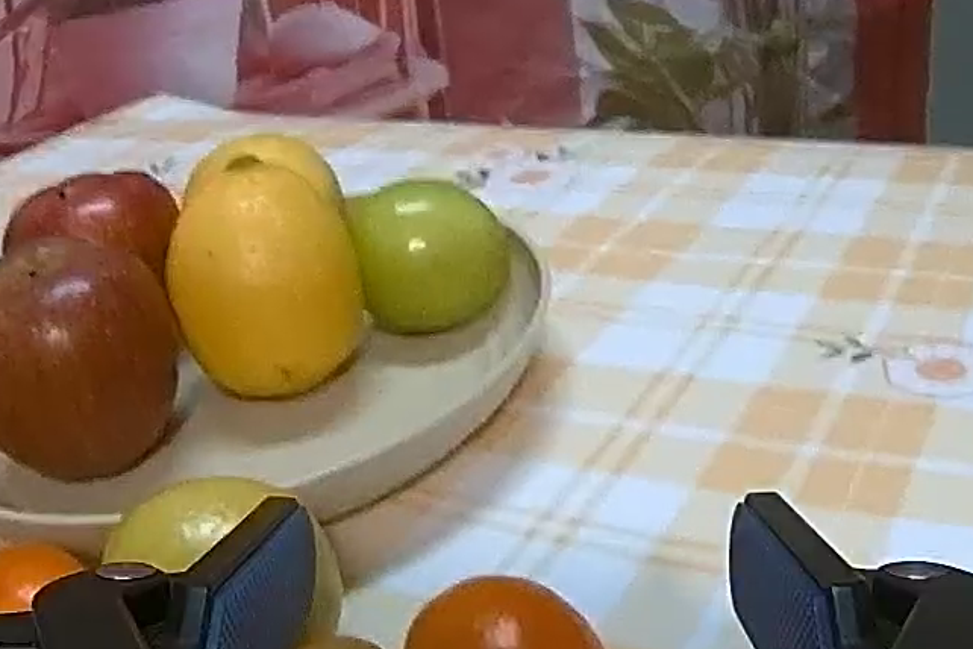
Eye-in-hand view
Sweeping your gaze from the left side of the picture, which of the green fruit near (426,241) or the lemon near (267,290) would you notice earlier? the lemon
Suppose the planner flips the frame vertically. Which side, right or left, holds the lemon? left
